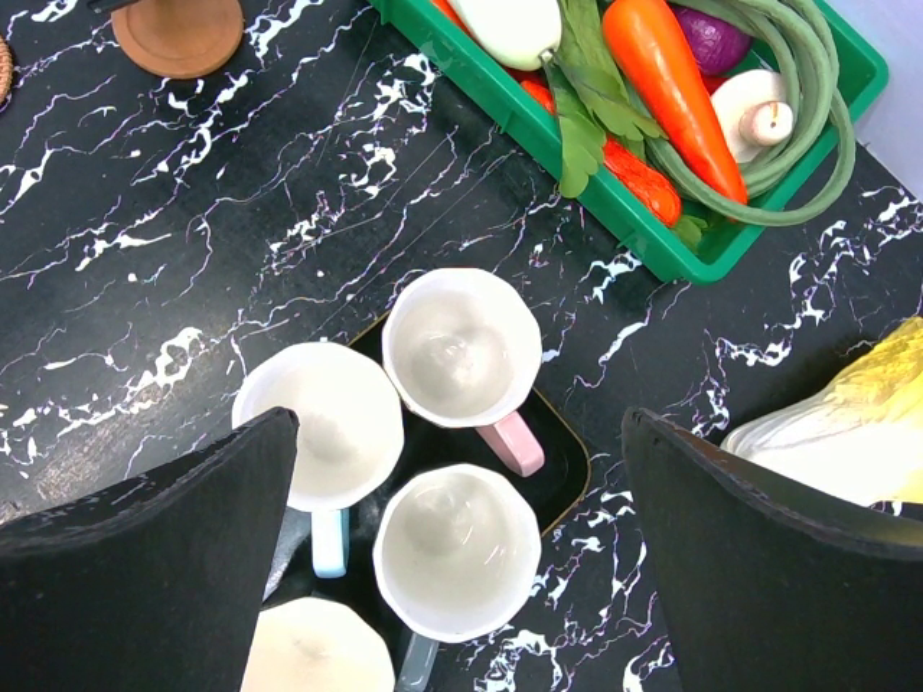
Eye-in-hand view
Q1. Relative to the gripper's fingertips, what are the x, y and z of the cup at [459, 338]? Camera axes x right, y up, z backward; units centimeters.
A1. (-0.3, 2.8, -18.0)

